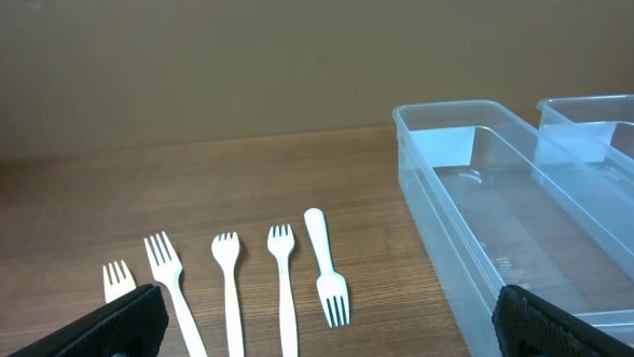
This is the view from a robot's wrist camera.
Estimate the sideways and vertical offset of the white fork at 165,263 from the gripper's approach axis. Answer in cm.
Left: 17.1 centimeters / down: 16.3 centimeters
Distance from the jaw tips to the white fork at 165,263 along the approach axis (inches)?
8.3 inches
